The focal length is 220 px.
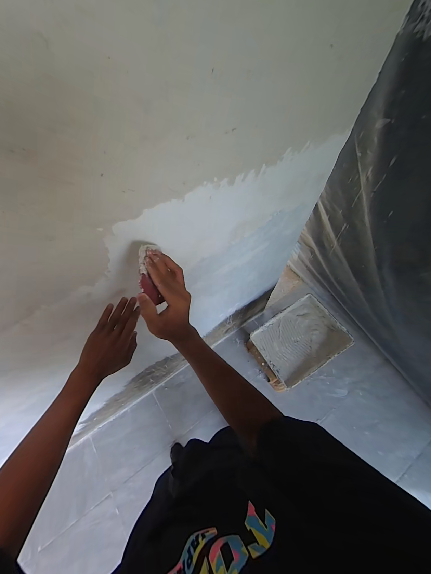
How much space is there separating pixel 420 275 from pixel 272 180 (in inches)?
26.42

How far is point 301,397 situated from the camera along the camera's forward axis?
1.270 metres

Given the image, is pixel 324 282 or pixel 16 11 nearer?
pixel 16 11

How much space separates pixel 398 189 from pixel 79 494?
6.055ft

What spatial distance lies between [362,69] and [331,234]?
2.272 feet

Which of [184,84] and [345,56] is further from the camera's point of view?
[345,56]

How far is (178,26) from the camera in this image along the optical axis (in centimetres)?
20.5

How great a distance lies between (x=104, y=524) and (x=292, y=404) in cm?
109.7

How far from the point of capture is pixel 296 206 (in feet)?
1.969

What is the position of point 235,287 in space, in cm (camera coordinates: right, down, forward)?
(7.7, 0.2, 83.6)

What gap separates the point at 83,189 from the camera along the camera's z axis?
0.259 meters

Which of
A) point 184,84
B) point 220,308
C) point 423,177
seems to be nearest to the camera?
point 184,84

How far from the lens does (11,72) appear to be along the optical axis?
0.170 m

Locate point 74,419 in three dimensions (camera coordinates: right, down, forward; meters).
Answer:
(-0.246, 0.230, 0.375)

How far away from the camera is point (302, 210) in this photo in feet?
2.085

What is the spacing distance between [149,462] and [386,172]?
1.609 m

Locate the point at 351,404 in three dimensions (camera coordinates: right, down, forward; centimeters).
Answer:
(78.5, 67.5, 124.4)

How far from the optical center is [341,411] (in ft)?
4.034

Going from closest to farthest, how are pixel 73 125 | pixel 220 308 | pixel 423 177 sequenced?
pixel 73 125 < pixel 423 177 < pixel 220 308

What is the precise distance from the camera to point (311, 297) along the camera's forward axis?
3.305 ft

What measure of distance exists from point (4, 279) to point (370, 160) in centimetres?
87.1

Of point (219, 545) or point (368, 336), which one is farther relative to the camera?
point (368, 336)

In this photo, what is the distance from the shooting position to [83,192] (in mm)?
262
